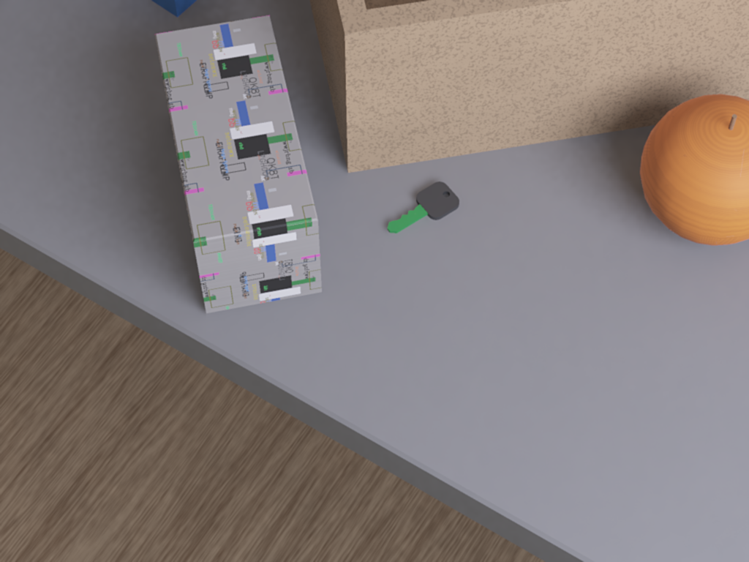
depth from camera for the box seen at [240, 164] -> 0.798 m
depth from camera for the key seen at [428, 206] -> 0.868 m
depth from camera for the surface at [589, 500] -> 0.781 m
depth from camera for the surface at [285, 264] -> 0.810 m
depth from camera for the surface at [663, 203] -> 0.822 m
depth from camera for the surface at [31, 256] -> 0.872 m
